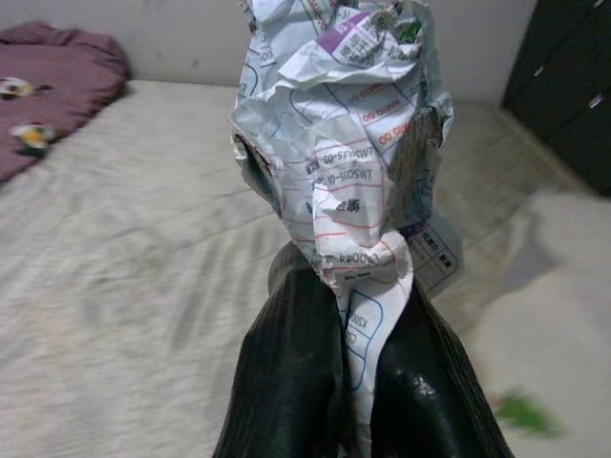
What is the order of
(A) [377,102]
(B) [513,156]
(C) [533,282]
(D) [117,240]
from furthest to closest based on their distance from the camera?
(B) [513,156]
(D) [117,240]
(C) [533,282]
(A) [377,102]

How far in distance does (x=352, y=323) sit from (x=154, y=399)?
1.457ft

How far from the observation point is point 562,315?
1.232 feet

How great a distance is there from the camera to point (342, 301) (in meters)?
0.065

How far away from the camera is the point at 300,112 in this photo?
2.67 inches

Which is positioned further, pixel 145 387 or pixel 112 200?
pixel 112 200

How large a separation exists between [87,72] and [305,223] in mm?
1230

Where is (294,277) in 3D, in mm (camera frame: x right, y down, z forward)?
(-2, 9, 68)

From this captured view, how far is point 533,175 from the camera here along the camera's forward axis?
864 mm

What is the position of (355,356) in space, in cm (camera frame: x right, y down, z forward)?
(0.8, 2.1, 6.2)

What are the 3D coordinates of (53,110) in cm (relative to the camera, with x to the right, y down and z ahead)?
(-60.9, -28.8, 94.8)

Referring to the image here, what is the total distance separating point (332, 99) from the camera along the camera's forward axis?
0.067 m

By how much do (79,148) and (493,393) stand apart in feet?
3.021

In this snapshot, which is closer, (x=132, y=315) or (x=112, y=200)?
(x=132, y=315)

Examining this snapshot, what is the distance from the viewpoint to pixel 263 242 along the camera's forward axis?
25.61 inches

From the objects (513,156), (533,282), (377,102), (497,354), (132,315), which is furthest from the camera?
(513,156)

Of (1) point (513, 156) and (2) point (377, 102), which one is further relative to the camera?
(1) point (513, 156)

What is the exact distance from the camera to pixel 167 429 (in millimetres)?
408

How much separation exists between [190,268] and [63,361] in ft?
0.650

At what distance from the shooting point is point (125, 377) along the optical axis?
17.81 inches

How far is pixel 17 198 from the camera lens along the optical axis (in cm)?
72.3

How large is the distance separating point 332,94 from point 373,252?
28 millimetres
